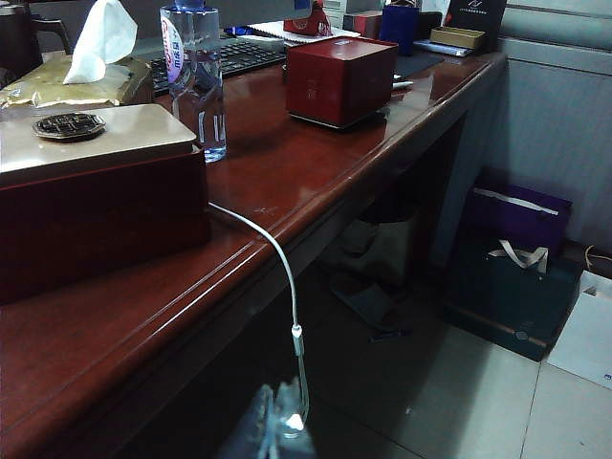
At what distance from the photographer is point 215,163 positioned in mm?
491

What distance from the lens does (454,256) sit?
1253 mm

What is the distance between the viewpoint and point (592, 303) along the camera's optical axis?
107.3 centimetres

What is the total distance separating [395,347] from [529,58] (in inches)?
33.32

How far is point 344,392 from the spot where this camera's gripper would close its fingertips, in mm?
1073

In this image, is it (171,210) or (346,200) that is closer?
(171,210)

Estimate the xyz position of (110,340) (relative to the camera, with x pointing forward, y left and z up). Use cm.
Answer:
(26.8, 12.3, -6.9)

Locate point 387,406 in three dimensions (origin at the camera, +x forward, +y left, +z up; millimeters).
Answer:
(1069, -187, -438)

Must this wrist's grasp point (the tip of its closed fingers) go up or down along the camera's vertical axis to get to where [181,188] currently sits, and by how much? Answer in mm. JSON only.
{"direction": "up", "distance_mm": 66}

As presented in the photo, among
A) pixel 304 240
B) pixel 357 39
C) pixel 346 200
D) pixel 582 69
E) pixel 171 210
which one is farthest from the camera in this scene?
pixel 582 69

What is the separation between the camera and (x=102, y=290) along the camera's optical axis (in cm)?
30.6

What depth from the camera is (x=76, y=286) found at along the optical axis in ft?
1.009

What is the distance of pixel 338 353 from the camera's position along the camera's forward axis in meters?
1.204

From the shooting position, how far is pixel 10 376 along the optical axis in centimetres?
24.2

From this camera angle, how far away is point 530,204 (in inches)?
47.66

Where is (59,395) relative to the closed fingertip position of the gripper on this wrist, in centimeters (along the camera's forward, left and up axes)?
(13.9, 12.6, -5.3)

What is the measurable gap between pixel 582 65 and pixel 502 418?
88.6 centimetres

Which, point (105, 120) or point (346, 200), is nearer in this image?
point (105, 120)

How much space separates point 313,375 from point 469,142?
2.625 feet

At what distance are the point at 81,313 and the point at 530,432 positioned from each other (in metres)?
1.079

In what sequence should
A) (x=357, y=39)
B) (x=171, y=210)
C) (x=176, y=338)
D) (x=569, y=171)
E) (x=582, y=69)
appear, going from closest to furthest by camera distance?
(x=176, y=338) < (x=171, y=210) < (x=357, y=39) < (x=582, y=69) < (x=569, y=171)

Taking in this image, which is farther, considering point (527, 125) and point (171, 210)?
point (527, 125)

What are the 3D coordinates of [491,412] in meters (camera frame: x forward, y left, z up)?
(1.067, -0.438, -0.451)

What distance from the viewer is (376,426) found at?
40.22 inches

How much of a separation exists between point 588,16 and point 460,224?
1.995ft

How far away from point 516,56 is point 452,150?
28.1 centimetres

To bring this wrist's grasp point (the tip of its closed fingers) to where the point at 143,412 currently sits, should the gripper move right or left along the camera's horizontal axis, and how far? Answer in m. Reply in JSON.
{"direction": "left", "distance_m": 0.097}
